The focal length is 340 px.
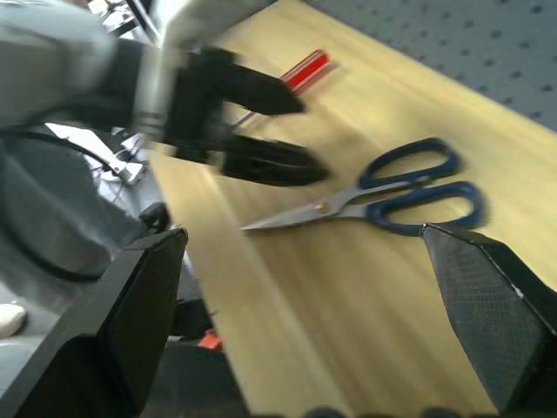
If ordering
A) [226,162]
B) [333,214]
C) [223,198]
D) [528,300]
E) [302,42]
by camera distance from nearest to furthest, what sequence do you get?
[528,300] → [226,162] → [333,214] → [223,198] → [302,42]

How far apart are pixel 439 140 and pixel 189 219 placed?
21.9 cm

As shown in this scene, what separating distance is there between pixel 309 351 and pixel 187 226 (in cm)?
15.4

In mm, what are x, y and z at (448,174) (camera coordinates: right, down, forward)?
(127, -25, 248)

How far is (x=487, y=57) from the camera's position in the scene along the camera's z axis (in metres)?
0.26

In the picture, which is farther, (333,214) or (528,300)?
(333,214)

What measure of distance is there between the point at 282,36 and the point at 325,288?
1.130ft

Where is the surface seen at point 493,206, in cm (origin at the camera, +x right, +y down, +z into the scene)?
(14.5, -0.1, 22.5)

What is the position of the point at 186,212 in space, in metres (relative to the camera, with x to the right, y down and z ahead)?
(-0.081, 0.003, 0.319)

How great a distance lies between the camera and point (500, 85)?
0.26m

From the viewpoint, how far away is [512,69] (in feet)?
0.80

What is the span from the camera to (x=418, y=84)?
31.1 cm

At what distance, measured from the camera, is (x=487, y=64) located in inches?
10.17

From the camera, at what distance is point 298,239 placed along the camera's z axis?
10.43 inches

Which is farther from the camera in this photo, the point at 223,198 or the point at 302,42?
the point at 302,42

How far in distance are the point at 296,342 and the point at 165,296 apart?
0.16 m

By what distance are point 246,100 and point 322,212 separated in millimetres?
101

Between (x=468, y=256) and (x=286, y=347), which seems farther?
(x=286, y=347)

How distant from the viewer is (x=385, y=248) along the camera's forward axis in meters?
0.24

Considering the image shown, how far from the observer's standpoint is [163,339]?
0.08m

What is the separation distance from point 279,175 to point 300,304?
0.299 ft

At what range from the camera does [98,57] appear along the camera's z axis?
0.17 metres

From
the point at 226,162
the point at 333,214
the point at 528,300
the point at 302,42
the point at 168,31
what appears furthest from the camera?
the point at 302,42
